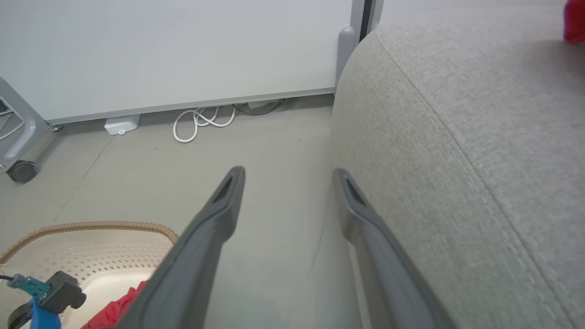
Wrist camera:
### How far from the camera would you say point (x=529, y=63) is?
A) 9 inches
B) 6 inches
B

### Length of the straight line joining point (x=529, y=63) and point (x=47, y=192)?
A) 38 inches
B) 74 inches
A

### How far from point (x=192, y=91) is point (x=408, y=34)?
A) 23 inches
B) 11 inches
C) 34 inches
D) 16 inches
A

### Guess how far point (x=405, y=168) is from the lens.
A) 7 inches
B) 3 inches
A

### Is point (x=408, y=34) further back in the scene than point (x=176, y=98)?
A) Yes
B) No
B

### Report the depth value at point (x=175, y=217).
A) 20 inches
B) 43 inches
A

